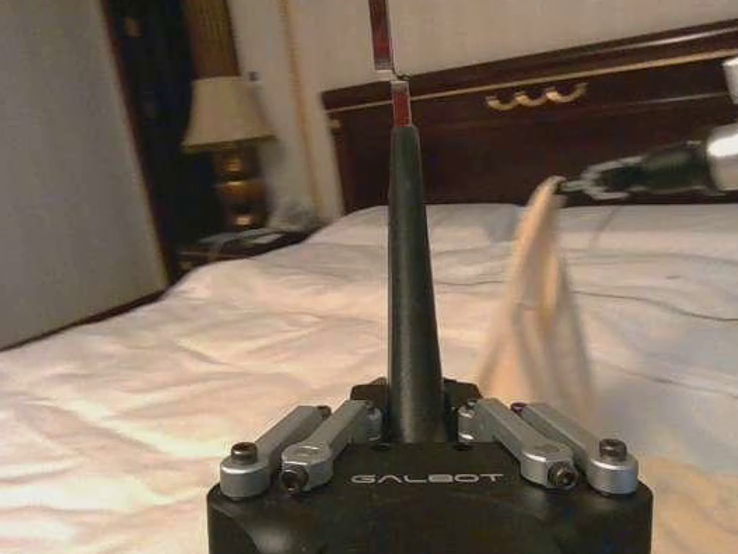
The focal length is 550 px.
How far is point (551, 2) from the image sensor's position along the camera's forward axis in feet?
6.08

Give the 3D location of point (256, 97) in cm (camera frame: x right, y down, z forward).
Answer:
(-57.3, -92.4, 282.2)

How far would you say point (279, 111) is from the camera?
108.68 inches

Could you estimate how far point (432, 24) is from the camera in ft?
7.01

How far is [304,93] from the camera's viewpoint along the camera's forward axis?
262.3 centimetres

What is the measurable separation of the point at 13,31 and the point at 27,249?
122.5 centimetres

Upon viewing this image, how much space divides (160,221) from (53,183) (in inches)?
26.01

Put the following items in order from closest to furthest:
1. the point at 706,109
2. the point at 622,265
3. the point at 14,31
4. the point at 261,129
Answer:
the point at 622,265, the point at 706,109, the point at 261,129, the point at 14,31

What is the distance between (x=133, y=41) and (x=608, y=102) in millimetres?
2986

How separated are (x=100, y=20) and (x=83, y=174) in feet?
3.19

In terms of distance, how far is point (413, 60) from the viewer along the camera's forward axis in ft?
7.32

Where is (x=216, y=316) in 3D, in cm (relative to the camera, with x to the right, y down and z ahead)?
(-41.8, 10.9, 152.5)

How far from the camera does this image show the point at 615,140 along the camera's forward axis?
5.941ft

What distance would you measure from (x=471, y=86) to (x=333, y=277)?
3.362ft

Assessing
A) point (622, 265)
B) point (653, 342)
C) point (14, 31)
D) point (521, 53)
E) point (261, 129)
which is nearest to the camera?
point (653, 342)

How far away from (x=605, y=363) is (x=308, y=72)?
2.12 metres

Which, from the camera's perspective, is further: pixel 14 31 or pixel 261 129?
pixel 14 31

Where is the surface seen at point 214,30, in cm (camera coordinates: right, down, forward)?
(-79.3, -127.6, 282.8)

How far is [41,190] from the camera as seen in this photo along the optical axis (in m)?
3.26

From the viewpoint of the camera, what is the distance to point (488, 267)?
1328 mm

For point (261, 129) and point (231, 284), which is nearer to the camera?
point (231, 284)

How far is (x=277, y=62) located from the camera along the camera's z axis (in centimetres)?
266.7

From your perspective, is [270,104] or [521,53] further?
[270,104]
